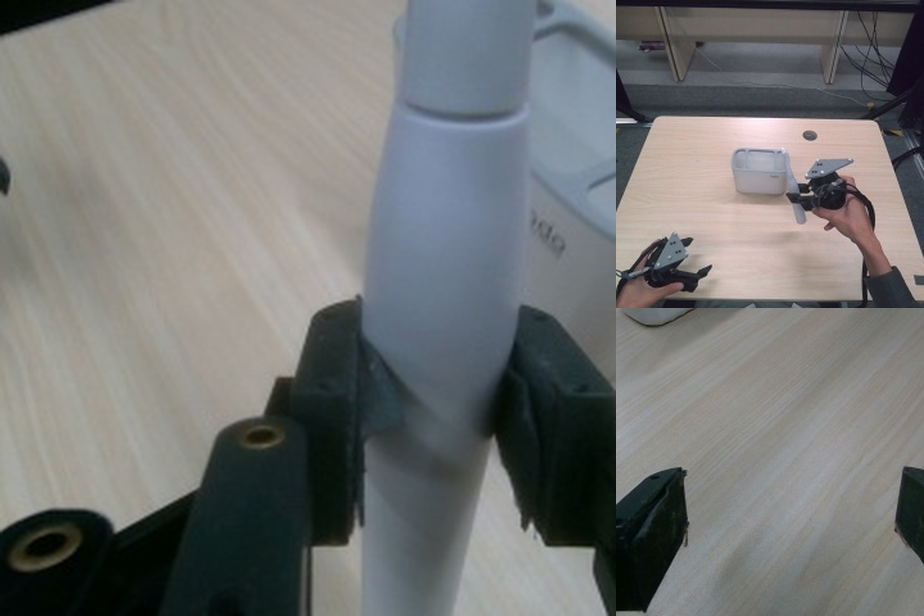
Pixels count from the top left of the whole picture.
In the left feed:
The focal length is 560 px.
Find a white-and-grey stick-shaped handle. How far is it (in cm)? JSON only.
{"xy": [442, 270], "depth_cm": 7.8}
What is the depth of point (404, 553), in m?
0.119
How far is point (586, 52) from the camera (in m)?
0.229
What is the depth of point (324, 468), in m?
0.073
